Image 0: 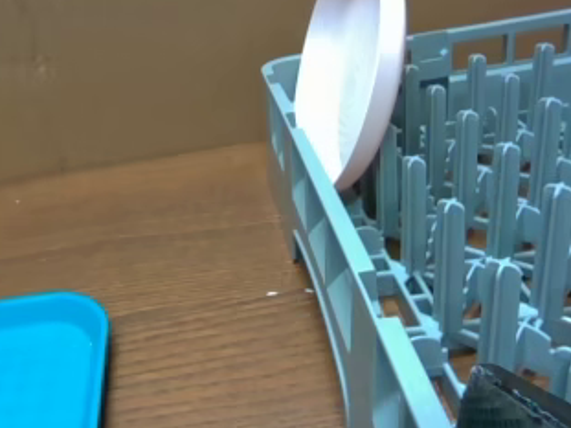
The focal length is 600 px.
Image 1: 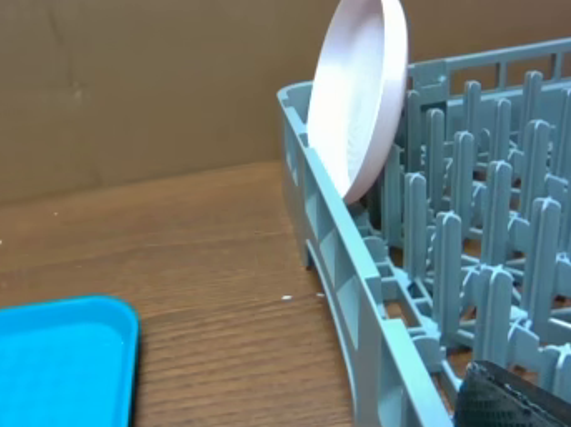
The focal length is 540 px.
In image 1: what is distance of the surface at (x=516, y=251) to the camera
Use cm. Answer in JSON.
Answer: {"result_cm": 42}
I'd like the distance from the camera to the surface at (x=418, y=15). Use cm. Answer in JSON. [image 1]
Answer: {"result_cm": 58}
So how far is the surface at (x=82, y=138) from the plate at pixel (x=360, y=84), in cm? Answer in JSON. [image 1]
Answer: {"result_cm": 32}
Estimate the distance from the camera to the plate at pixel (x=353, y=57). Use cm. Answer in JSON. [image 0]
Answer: {"result_cm": 47}
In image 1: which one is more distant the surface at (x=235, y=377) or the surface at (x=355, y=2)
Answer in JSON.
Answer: {"result": "surface at (x=355, y=2)"}
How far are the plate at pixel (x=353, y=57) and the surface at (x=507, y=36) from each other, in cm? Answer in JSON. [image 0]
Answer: {"result_cm": 16}
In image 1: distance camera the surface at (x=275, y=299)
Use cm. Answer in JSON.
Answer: {"result_cm": 41}
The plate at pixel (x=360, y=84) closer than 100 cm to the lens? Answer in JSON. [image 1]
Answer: {"result": true}
